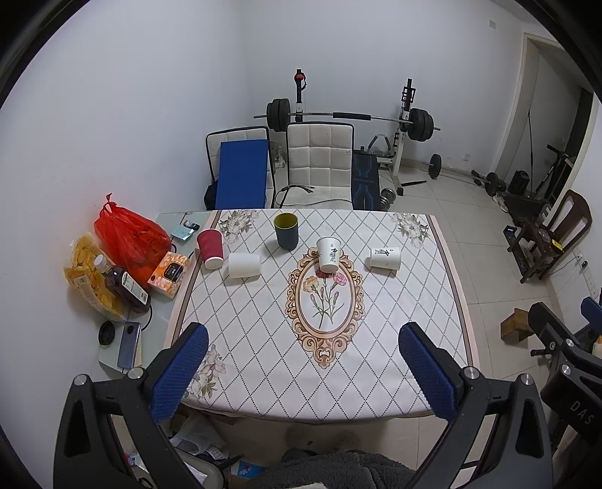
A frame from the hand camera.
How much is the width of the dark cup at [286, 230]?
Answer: approximately 6.5 centimeters
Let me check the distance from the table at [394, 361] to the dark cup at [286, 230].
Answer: approximately 45.5 centimeters
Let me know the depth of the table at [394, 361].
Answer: approximately 49.0 centimeters
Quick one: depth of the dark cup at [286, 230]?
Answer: approximately 64.9 centimeters
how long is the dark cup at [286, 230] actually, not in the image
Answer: approximately 11.5 centimeters
